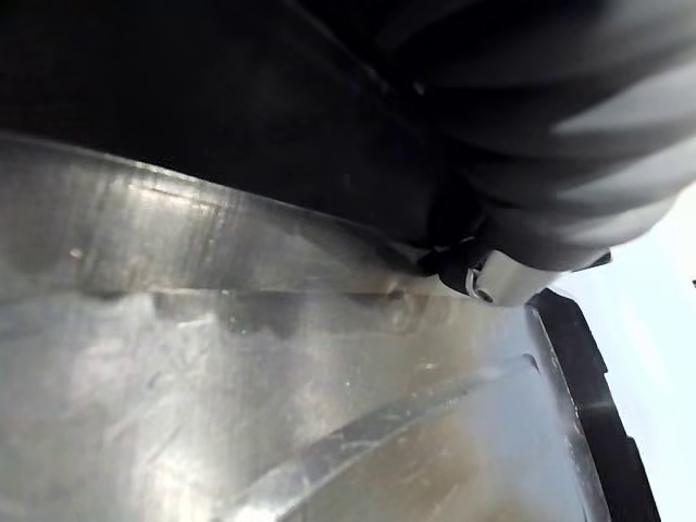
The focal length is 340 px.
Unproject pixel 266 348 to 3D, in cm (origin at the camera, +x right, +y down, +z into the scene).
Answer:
(-2.0, 1.5, 7.6)

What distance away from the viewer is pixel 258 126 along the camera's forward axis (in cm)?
7.3

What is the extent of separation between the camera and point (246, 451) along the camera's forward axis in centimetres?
6.8

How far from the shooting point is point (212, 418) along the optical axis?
0.06 meters

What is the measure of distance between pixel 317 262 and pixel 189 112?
41mm

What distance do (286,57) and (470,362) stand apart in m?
0.12

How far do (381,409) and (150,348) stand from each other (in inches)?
2.42

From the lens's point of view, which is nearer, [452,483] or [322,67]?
[322,67]

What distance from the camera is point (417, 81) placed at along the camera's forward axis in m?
0.07

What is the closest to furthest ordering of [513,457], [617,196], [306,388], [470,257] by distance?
[617,196], [306,388], [470,257], [513,457]

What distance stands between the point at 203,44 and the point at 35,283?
2.01 inches

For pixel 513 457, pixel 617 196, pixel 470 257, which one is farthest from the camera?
pixel 513 457

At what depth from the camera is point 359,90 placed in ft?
0.28

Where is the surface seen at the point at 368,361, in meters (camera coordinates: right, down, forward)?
(0.003, 0.023, 0.097)

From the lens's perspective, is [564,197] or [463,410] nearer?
[564,197]

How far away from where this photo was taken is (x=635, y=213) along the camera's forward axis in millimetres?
63

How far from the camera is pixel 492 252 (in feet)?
0.29

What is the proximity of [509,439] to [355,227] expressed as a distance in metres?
0.11

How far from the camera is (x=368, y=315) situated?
0.10 m

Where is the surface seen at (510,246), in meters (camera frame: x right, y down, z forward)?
(0.037, -0.009, 0.082)

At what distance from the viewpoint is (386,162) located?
9.5cm

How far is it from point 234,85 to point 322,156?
0.02 m

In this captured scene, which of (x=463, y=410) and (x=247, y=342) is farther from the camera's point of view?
(x=463, y=410)
